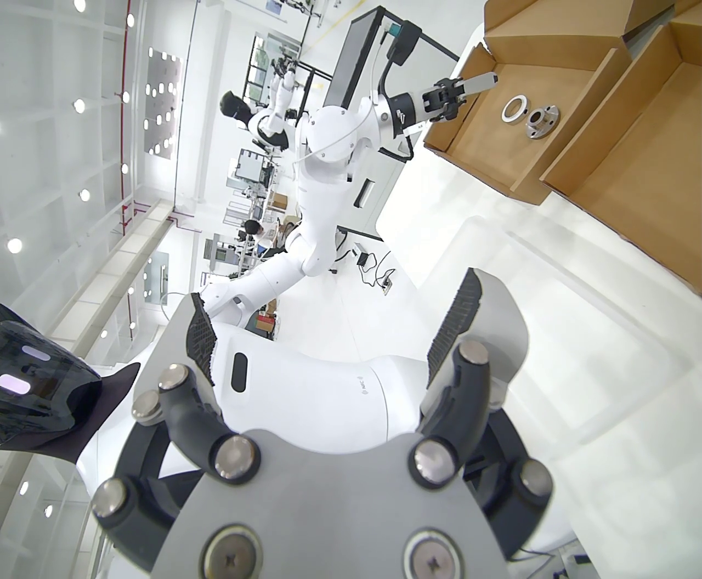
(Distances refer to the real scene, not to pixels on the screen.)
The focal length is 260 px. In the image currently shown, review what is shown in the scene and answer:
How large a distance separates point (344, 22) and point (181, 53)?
7.922 feet

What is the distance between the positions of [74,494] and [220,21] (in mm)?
7150

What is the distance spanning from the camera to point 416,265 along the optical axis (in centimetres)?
65.9

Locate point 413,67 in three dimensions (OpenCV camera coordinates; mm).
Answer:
(268, -728, 848)

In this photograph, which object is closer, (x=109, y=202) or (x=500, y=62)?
(x=500, y=62)

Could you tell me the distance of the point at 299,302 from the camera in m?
4.199

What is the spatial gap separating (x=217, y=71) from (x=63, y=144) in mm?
2315

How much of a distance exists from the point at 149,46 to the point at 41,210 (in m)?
2.757

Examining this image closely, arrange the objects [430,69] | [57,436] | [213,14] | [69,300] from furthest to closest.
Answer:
[69,300]
[213,14]
[430,69]
[57,436]

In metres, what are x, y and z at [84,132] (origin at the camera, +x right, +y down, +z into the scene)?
(-3.377, -2.025, 3.352)

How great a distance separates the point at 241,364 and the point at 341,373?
0.189 meters

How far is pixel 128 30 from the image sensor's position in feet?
10.902

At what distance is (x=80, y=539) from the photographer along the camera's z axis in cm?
322.5

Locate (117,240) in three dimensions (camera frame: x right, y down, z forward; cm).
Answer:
(-395.1, -74.5, 470.3)

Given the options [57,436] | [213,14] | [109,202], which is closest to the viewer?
[57,436]

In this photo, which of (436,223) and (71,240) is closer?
(436,223)

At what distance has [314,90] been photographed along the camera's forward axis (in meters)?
3.351

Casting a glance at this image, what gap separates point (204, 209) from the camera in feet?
16.101

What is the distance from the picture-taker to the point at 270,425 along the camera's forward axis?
36.6 centimetres

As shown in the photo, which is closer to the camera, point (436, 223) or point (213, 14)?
point (436, 223)

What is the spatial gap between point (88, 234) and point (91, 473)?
512.8 cm

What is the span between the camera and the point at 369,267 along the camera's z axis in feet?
8.202

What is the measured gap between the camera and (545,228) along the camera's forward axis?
38.4cm
